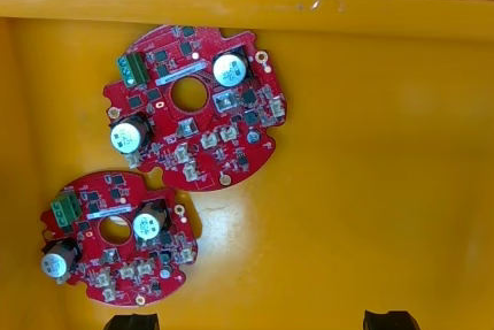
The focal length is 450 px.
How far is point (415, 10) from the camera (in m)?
0.16
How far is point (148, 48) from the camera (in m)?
0.23
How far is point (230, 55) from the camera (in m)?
0.22
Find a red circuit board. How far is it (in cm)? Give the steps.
Pixel: (132, 271)
Edges: (45, 239), (194, 239)
Size in the image = 194 - 45 = 149 px
Real size ≈ 9.1 cm
Depth = focal length × real size / size in the image = 450 × 9.1 / 149 = 27.5 cm
